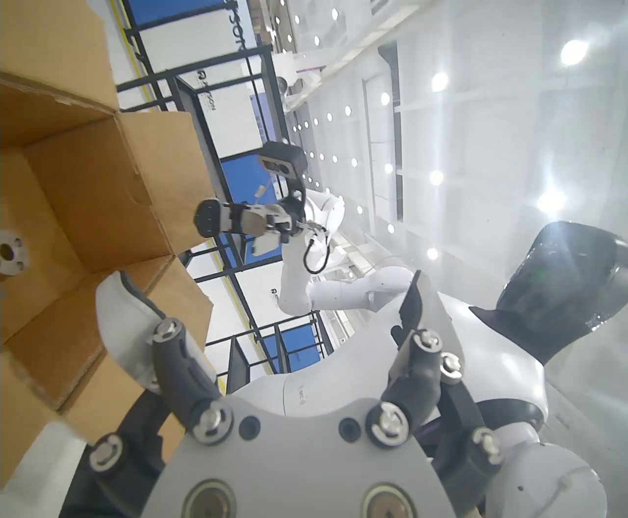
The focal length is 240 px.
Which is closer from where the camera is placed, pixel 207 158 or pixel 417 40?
pixel 207 158

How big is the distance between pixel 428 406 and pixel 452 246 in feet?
16.776

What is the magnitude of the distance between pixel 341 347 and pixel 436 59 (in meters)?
4.863

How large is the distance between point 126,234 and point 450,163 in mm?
4762

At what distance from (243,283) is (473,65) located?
447.6 centimetres

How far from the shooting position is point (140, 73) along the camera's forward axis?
2.138 meters

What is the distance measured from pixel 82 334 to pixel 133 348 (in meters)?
0.229

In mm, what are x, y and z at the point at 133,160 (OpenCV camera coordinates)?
(-254, -156, 346)

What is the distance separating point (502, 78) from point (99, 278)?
4.512 meters

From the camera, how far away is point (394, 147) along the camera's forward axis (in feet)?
15.776

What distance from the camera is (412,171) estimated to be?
15.060ft

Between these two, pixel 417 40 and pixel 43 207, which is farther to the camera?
pixel 417 40

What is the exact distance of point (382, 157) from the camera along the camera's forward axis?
5.141m

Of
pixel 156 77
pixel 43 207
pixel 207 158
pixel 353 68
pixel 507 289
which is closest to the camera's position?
pixel 43 207

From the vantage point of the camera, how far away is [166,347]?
6.9 centimetres

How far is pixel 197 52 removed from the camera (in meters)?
2.272

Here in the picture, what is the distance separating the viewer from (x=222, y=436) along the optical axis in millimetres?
53

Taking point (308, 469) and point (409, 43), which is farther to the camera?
point (409, 43)

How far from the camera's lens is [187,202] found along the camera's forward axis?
0.430m

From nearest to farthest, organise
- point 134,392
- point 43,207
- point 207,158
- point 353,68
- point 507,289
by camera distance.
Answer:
point 134,392 < point 43,207 < point 507,289 < point 207,158 < point 353,68

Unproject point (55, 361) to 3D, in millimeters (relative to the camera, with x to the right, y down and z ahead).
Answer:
(-216, 87, 190)

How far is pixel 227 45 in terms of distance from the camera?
231.0 centimetres

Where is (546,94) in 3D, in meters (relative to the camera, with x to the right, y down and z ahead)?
(2.894, -1.979, 2.437)
